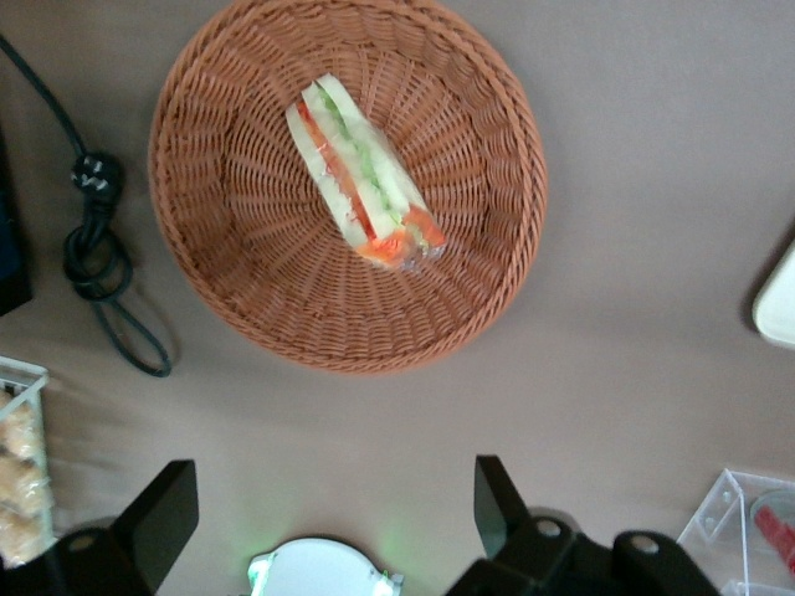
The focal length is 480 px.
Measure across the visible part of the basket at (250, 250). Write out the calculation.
True size ≈ 29.0 cm
Opposite edges: (152, 186), (545, 186)
Size in pixels = 545 − 152 = 393 px
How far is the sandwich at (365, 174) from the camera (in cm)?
30.1
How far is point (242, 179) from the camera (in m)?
0.395
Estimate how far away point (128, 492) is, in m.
0.600
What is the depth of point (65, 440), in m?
0.569
